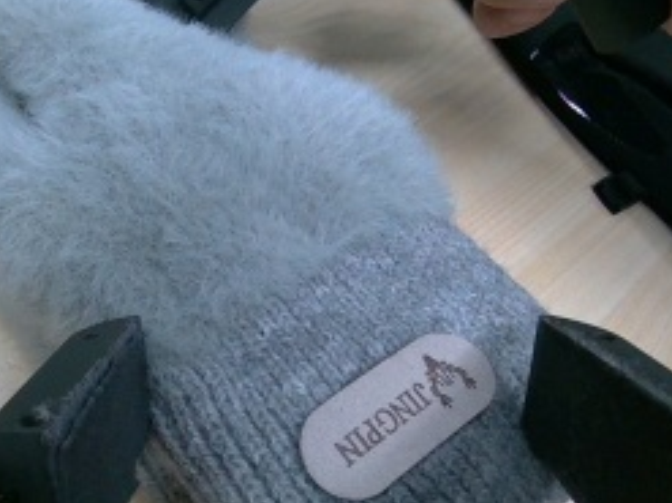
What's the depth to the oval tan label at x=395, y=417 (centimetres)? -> 9.6
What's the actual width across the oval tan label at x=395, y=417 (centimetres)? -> 1.6
